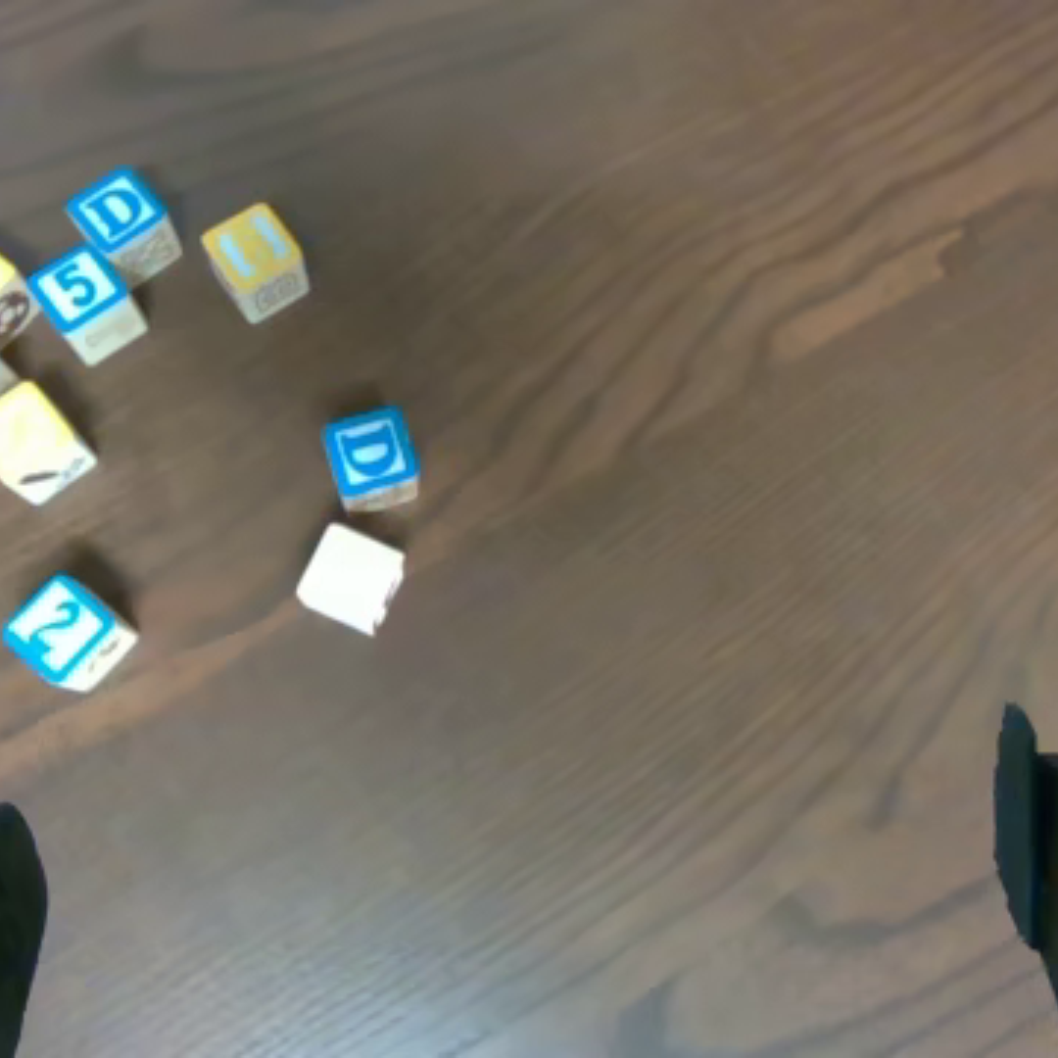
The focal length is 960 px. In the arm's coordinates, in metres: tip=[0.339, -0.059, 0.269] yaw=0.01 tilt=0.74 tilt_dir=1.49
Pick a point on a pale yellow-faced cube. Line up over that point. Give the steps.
Pale yellow-faced cube: at (257, 260)
Spot straight below the gripper: (443, 842)
Error right in the image ≈ -0.082 m
Error up in the image ≈ 0.227 m
Image right, in the arm's axes = (cos(yaw), sin(yaw)) = (cos(0.01), sin(0.01)) = (1.000, 0.010)
Image up, in the arm's axes = (-sin(yaw), cos(yaw)) = (-0.010, 1.000)
Move = error right * image right + error up * image up = -0.082 * (1.000, 0.010) + 0.227 * (-0.010, 1.000) = (-0.084, 0.226) m
Goal = tip + move = (0.339, -0.059) + (-0.084, 0.226) = (0.255, 0.167) m
Length of the move = sqrt((-0.084)^2 + 0.226^2) = 0.241 m
Already lined up (within 0.02 m)? 0.241 >= 0.02, so no
